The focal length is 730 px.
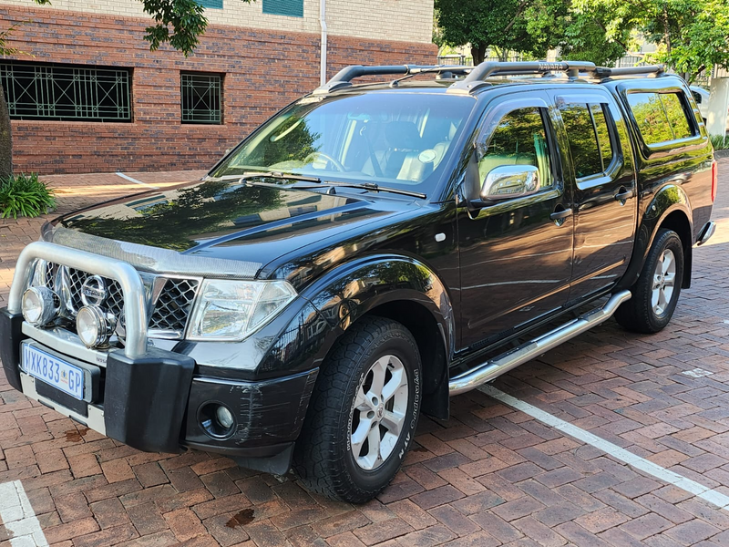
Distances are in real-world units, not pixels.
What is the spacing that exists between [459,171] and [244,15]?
13942 mm

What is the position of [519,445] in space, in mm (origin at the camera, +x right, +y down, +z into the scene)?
(866, 958, 4051)

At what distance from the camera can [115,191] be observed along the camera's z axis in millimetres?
12711

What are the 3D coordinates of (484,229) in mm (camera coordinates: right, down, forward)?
(639, -236, 3875)

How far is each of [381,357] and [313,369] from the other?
0.45 meters

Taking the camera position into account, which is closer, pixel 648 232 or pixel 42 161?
pixel 648 232

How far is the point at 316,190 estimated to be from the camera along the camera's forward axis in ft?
12.7

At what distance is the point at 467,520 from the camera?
3.29 m

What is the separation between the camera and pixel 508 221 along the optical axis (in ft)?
13.2

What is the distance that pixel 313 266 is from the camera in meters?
2.97

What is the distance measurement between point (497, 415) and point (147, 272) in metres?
2.43

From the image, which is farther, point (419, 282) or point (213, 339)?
point (419, 282)

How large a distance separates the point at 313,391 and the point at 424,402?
94 centimetres

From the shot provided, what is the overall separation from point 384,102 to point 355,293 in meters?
1.65

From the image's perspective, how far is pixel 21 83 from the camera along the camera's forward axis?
14.2 metres

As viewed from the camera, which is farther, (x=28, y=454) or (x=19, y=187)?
(x=19, y=187)

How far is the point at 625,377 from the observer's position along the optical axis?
16.8 feet

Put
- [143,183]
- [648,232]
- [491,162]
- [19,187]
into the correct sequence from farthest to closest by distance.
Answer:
[143,183]
[19,187]
[648,232]
[491,162]

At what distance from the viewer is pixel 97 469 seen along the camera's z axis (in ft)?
11.9

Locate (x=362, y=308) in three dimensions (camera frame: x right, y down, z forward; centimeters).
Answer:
(-1, 15, 312)

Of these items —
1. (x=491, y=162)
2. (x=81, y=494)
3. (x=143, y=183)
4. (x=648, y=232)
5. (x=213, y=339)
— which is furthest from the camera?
(x=143, y=183)

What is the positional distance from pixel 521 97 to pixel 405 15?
15329 mm

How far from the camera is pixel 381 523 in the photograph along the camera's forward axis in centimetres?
323
